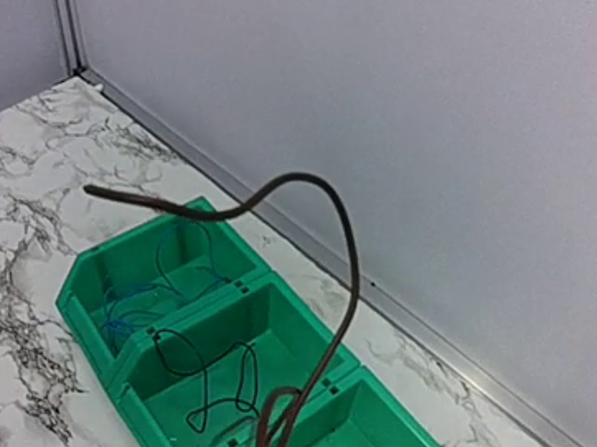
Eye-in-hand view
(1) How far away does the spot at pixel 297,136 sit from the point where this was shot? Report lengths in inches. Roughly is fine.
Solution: 23
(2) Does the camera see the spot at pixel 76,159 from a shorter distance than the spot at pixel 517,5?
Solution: no
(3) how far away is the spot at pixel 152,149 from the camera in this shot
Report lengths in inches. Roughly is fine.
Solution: 29
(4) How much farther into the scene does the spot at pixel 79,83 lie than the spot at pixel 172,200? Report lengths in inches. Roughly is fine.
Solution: 7
